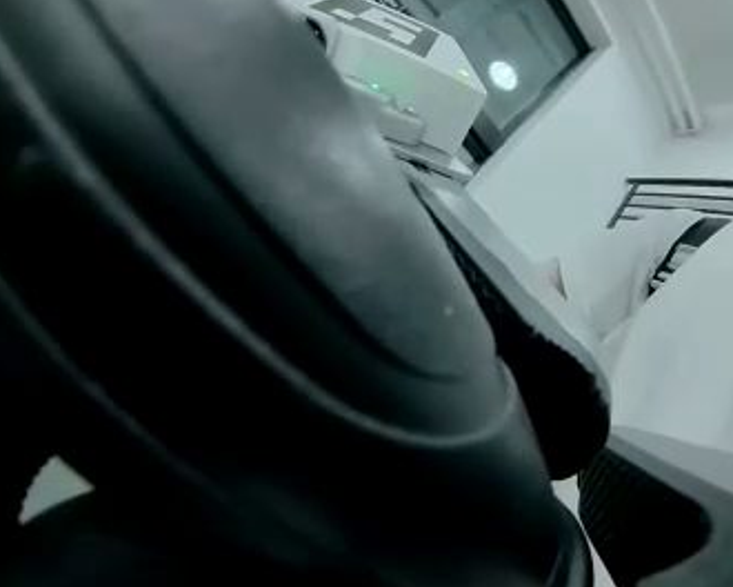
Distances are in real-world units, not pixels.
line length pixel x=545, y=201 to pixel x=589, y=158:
0.76 meters
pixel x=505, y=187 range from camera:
2.65 meters
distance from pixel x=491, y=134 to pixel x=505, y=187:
0.58 meters
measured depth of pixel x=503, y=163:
2.59 meters
